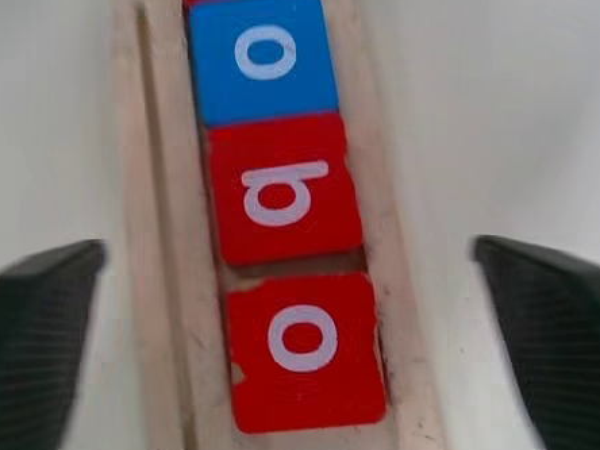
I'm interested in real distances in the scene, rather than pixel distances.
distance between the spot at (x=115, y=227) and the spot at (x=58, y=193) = 1.6 cm
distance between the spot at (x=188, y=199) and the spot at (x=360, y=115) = 4.2 cm
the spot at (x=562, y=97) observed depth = 12.6 cm
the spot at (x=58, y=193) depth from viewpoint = 11.7 cm
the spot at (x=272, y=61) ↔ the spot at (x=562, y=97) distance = 6.9 cm
